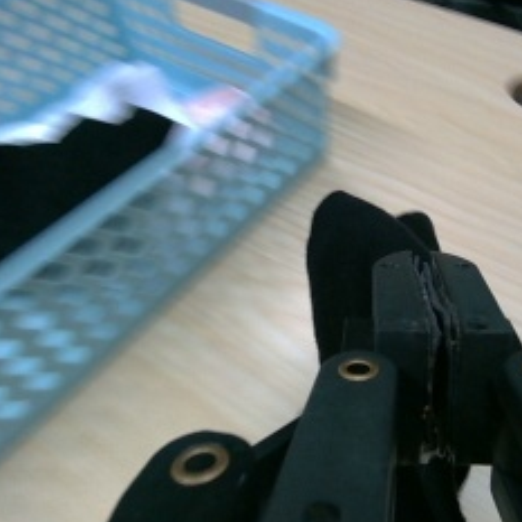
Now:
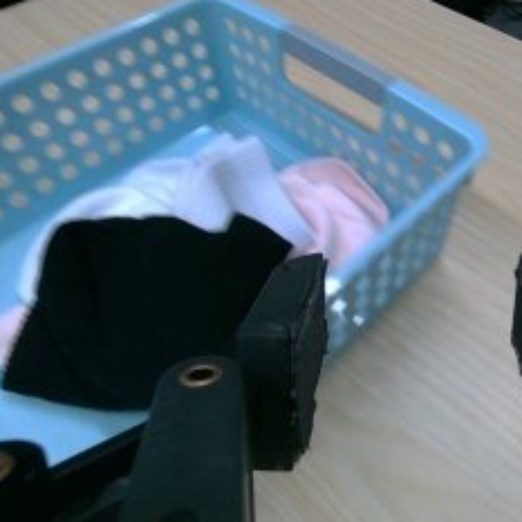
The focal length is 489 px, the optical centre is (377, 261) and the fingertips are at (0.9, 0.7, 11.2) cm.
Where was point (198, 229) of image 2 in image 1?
[106, 124]
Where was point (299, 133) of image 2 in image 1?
[196, 73]
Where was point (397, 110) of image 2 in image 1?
[266, 25]
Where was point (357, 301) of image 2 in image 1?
[243, 172]
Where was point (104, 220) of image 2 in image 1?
[26, 146]
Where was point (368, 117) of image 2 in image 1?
[249, 41]
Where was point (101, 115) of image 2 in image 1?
[28, 53]
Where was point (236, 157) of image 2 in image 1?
[135, 82]
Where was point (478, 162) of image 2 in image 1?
[331, 48]
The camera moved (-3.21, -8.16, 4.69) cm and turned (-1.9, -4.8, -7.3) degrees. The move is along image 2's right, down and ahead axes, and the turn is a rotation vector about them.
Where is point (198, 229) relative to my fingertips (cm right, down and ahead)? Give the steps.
Same point in image 1: (106, 124)
Lens distortion: small
Without the rotation = (106, 124) rotated by (1.9, 4.8, 7.3) degrees = (174, 82)
Parallax in y = 82 − 229 = -147 px
Pixels from centre = 82 − 261 = -179 px
Depth = (focal length × move down − pixels from centre × move ahead) / parallax = (489 × (-8.16) − (-179) × 4.69) / (-147) = (-3990.24 − (-839.51)) / (-147) = -3150.73 / (-147) = 21.4 cm
Right of the camera = (x − centre x) × depth / focal length = (198 − 377) × 21.4 / 489 = -7.8 cm
Down from the camera = (y − centre y) × depth / focal length = (229 − 261) × 21.4 / 489 = -1.4 cm
From the fingertips = (right, down, depth) − fingertips = (-7.8, -1.4, 21.4) − (0.9, 0.7, 11.2) = (-8.7, -2.1, 10.2) cm
Between the fingers? no
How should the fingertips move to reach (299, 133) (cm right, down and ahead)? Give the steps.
Same point in image 1: (196, 73)
Lens distortion: small
Without the rotation = (196, 73) rotated by (1.9, 4.8, 7.3) degrees = (265, 40)
Parallax in y = 40 − 133 = -93 px
Pixels from centre = 40 − 261 = -221 px
Depth = (focal length × move down − pixels from centre × move ahead) / parallax = (489 × (-8.16) − (-221) × 4.69) / (-93) = (-3990.24 − (-1036.49)) / (-93) = -2953.75 / (-93) = 31.8 cm
Right of the camera = (x − centre x) × depth / focal length = (299 − 377) × 31.8 / 489 = -5.1 cm
Down from the camera = (y − centre y) × depth / focal length = (133 − 261) × 31.8 / 489 = -8.3 cm
From the fingertips = (right, down, depth) − fingertips = (-5.1, -8.3, 31.8) − (0.9, 0.7, 11.2) = (-6.0, -9.0, 20.6) cm
Between the fingers? no
